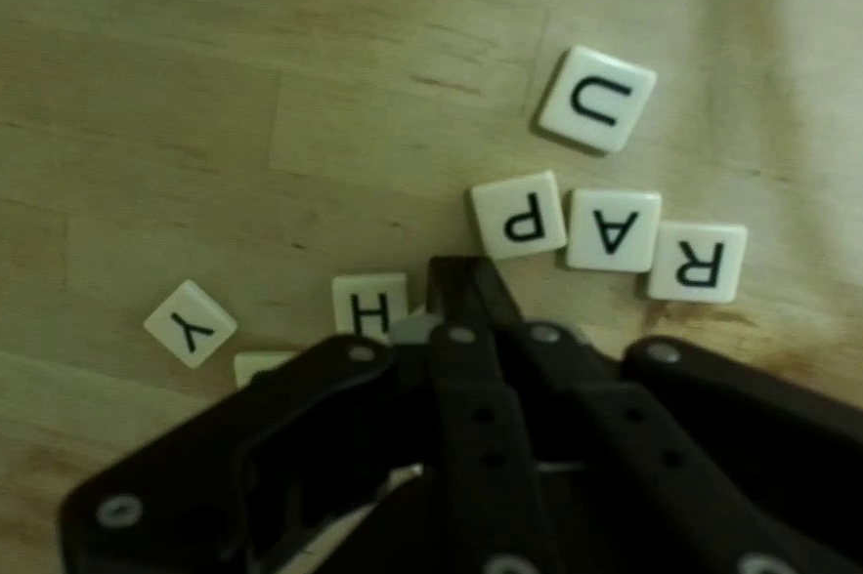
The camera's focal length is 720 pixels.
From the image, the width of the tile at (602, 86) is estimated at 19 mm.
